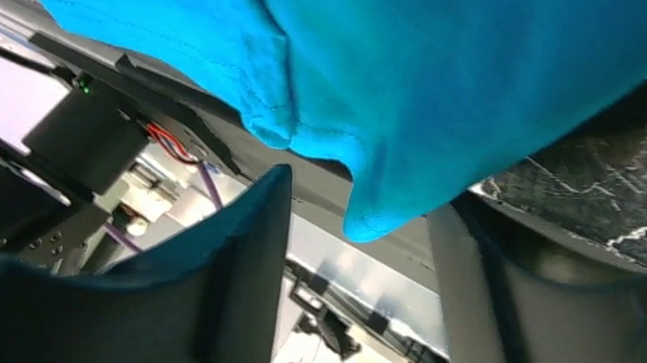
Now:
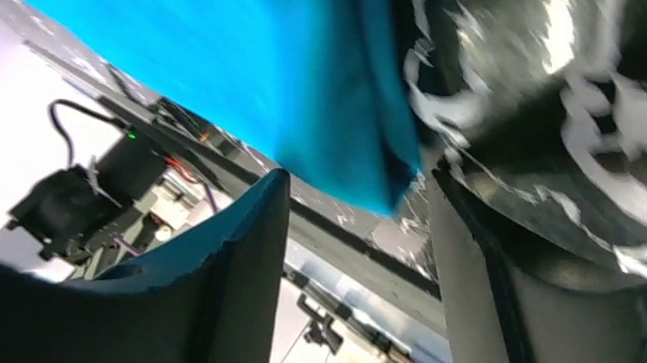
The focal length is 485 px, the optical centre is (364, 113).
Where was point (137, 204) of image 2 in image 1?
[98, 198]
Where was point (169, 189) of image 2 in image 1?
[142, 175]
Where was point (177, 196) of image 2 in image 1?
[152, 184]
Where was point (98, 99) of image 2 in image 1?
[30, 39]
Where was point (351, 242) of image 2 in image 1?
hidden
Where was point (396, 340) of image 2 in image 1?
out of view
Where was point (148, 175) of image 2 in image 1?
[115, 154]
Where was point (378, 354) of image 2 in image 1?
out of view
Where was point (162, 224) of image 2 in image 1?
[136, 216]
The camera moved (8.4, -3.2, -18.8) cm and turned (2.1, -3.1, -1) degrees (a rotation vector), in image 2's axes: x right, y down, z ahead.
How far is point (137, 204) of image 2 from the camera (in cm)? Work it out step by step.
Same point in image 1: (98, 198)
Lens distortion: small
Corrected for the turn = (98, 198) rotated by (-2.1, 3.1, 1) degrees = (128, 209)
Parallax in x = 128 - 137 = -9 px, too small to triangulate
Estimated depth ≈ 51.8 cm
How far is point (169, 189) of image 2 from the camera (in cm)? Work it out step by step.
Same point in image 1: (142, 175)
Lens distortion: small
Corrected for the turn = (142, 175) rotated by (-2.1, 3.1, 1) degrees = (171, 188)
Parallax in x = 171 - 169 = 2 px, too small to triangulate
Estimated depth ≈ 144.2 cm
